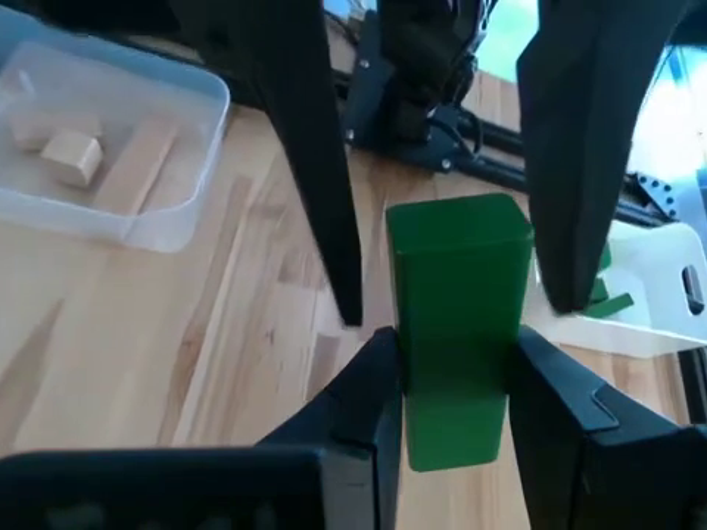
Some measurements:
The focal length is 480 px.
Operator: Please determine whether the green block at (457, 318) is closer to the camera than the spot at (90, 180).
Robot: yes
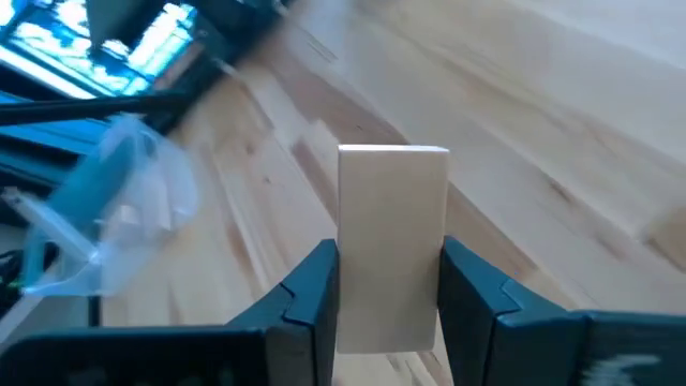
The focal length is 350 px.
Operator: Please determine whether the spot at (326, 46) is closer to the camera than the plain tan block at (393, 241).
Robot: no
